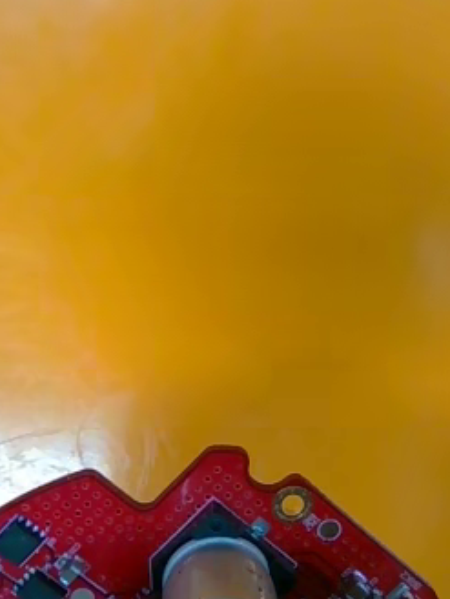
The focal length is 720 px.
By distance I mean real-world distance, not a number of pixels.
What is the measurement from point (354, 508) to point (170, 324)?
74 millimetres

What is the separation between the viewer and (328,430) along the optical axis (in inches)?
7.20

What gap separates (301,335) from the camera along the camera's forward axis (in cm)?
17.2

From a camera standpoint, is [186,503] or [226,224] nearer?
[186,503]

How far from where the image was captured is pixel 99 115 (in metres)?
0.149

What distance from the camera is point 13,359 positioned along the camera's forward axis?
171mm

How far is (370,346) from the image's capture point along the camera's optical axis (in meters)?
0.174

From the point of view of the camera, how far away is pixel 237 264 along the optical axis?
0.164 metres

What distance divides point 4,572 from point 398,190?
0.110 metres

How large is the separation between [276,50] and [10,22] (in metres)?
0.053

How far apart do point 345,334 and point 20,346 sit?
3.04 inches

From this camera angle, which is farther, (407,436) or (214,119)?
(407,436)

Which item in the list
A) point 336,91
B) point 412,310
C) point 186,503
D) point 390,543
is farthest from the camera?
point 390,543

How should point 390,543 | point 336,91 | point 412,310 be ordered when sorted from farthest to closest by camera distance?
point 390,543 → point 412,310 → point 336,91

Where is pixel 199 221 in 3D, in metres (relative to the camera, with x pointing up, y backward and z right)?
(0.017, -0.159, -0.006)

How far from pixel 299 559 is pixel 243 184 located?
80mm

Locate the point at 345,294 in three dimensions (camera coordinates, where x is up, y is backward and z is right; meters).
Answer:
(0.001, -0.168, 0.028)

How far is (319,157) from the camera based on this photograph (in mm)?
155

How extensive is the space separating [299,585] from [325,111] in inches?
3.68

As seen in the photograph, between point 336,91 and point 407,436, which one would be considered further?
point 407,436

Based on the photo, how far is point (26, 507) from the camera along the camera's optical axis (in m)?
0.109

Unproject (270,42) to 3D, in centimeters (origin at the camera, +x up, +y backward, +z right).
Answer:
(5.2, -14.5, 0.9)

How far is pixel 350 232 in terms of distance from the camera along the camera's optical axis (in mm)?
162
